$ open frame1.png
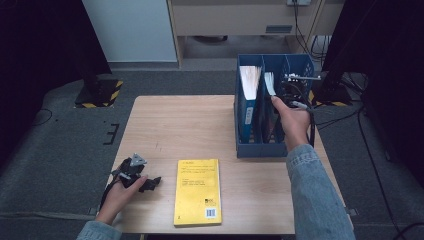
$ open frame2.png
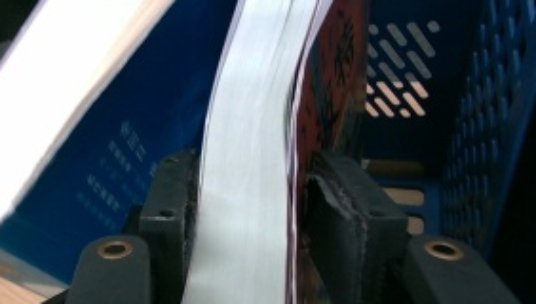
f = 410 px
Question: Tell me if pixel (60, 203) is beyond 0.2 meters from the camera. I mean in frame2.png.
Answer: no

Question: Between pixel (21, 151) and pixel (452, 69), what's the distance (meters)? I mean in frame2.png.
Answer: 0.248 meters

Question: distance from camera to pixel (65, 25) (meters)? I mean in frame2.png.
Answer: 0.126 meters

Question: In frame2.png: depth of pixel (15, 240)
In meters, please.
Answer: 0.090 meters

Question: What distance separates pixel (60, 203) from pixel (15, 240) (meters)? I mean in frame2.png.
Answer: 0.014 meters

